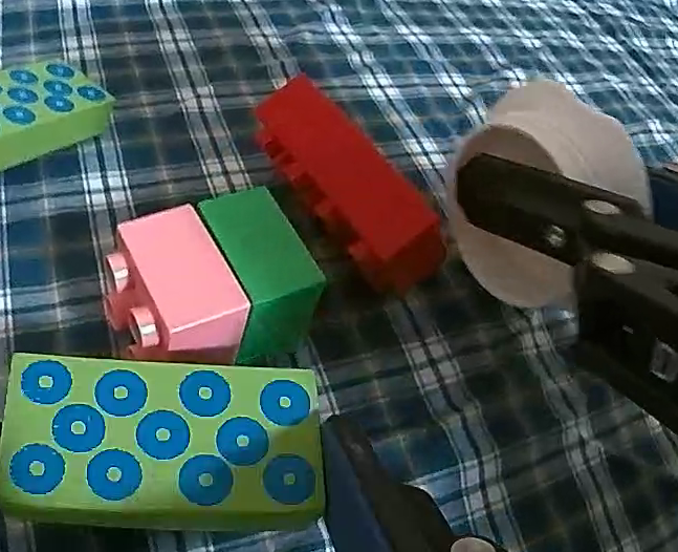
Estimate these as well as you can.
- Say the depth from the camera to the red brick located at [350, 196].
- around 170 mm
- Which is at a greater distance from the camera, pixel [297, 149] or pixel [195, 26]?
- pixel [195, 26]
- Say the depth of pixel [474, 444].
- around 166 mm
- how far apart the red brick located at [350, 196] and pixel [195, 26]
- around 130 mm
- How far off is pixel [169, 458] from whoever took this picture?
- around 108 mm
